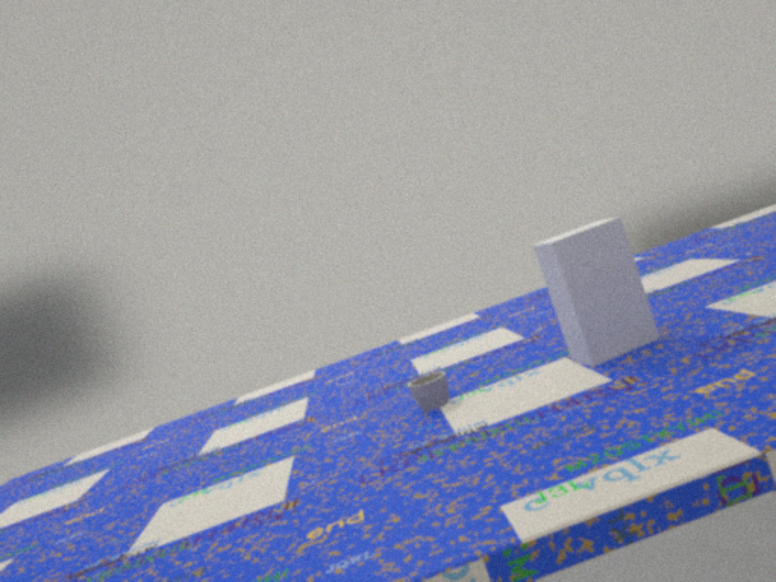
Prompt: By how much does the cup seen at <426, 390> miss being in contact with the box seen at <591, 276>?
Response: 14.8 centimetres

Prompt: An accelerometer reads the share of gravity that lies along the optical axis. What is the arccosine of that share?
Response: 86 deg

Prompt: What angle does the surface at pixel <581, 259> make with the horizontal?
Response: 90 deg

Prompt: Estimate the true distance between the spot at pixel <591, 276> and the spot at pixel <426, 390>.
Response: 23.2 centimetres

